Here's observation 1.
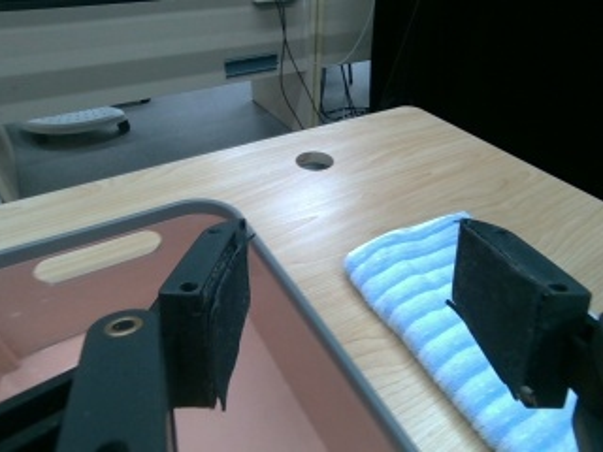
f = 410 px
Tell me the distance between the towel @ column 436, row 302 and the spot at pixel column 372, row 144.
about 31.0 cm

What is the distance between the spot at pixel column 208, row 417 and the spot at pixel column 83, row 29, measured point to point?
about 127.7 cm

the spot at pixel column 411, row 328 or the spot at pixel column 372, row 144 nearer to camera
the spot at pixel column 411, row 328

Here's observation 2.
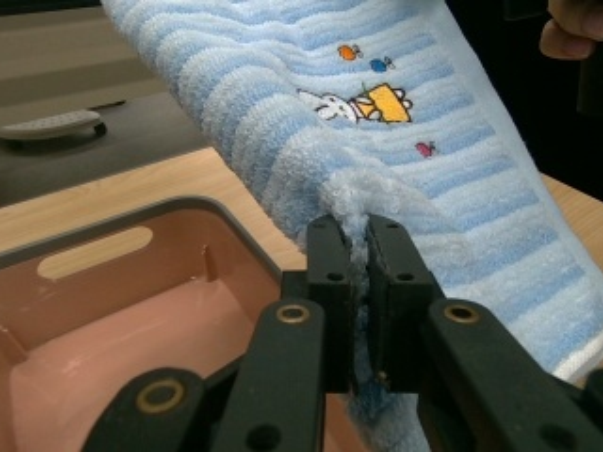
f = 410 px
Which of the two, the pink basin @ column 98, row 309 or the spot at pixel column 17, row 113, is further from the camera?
the spot at pixel column 17, row 113

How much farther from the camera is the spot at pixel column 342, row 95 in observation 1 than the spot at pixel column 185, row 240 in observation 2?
160.5 cm

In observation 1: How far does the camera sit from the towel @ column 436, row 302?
about 32.2 cm

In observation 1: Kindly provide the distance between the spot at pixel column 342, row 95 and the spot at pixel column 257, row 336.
about 180.6 cm

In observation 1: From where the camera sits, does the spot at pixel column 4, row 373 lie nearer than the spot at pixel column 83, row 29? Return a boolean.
true

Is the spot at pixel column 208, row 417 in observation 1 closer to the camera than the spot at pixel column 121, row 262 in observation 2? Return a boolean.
true

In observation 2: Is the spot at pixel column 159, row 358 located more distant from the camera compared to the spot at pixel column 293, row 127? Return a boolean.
true

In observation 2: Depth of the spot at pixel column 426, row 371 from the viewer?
about 7.5 cm

